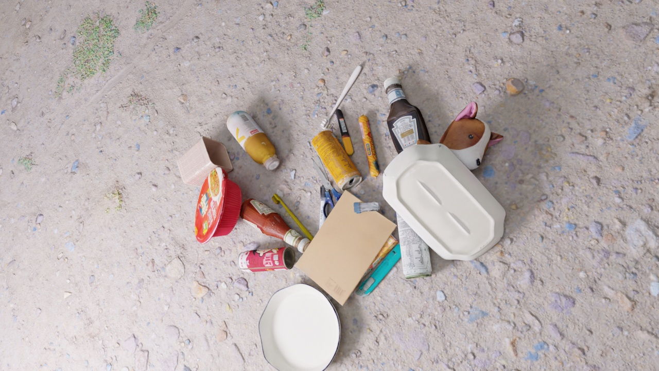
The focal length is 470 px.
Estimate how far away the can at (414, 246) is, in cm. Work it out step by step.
Edges: (399, 215), (407, 278)
True size ≈ 13.4 cm
Size in the image = sqrt((407 - 399)^2 + (278 - 215)^2) = 64 px
Distance from the camera = focal length * true size / size in the image = 470 * 13.4 / 64 = 98.4 cm
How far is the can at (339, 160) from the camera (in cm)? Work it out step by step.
Edges: (318, 133), (353, 187)
True size ≈ 15.0 cm
Size in the image = sqrt((353 - 318)^2 + (187 - 133)^2) = 64 px
Distance from the camera = focal length * true size / size in the image = 470 * 15.0 / 64 = 110.2 cm
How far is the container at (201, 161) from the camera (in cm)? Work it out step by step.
Edges: (179, 171), (226, 149)
True size ≈ 13.9 cm
Size in the image = sqrt((226 - 179)^2 + (171 - 149)^2) = 52 px
Distance from the camera = focal length * true size / size in the image = 470 * 13.9 / 52 = 125.6 cm
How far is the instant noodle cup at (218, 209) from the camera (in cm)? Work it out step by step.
Edges: (220, 167), (204, 243)
True size ≈ 19.5 cm
Size in the image = sqrt((220 - 204)^2 + (243 - 167)^2) = 78 px
Distance from the camera = focal length * true size / size in the image = 470 * 19.5 / 78 = 117.5 cm
